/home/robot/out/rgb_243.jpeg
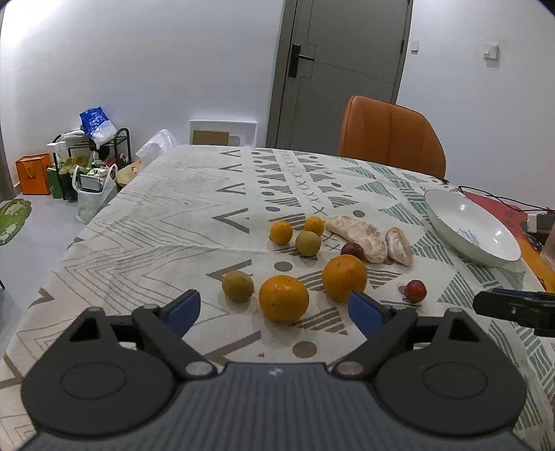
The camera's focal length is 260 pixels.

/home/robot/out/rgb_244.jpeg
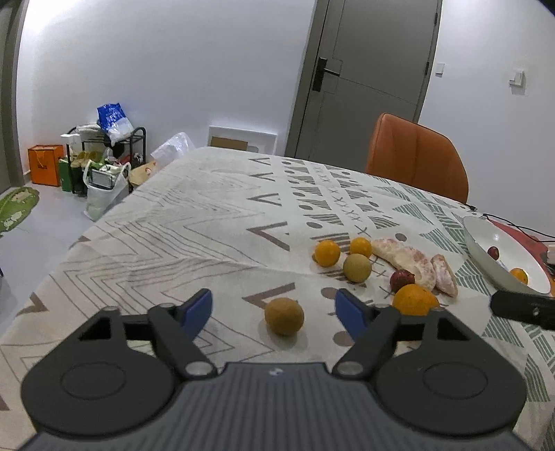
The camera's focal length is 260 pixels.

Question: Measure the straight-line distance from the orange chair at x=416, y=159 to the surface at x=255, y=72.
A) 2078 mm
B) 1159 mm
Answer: B

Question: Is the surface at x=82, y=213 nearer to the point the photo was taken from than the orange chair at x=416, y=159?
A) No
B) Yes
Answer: A

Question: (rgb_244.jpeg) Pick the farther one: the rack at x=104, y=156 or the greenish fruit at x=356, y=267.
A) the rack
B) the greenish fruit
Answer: A

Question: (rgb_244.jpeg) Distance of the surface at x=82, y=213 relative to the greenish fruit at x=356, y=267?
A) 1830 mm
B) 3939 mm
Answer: A

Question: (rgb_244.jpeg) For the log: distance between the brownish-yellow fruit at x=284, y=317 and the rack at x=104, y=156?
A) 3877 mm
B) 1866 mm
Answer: B

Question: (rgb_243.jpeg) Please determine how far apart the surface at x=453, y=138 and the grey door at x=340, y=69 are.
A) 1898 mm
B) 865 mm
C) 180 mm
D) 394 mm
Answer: B

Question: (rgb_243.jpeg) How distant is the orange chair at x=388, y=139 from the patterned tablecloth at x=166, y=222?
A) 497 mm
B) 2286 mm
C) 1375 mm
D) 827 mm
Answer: D

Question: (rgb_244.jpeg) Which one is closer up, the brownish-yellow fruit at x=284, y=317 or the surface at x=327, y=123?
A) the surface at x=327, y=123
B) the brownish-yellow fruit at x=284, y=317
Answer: B

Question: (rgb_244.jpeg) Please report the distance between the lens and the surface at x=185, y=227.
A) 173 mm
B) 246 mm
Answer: B

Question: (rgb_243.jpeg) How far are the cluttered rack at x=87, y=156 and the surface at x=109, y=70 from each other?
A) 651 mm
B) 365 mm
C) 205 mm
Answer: A

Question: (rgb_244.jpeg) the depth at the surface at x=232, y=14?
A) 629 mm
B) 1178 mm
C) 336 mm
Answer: B

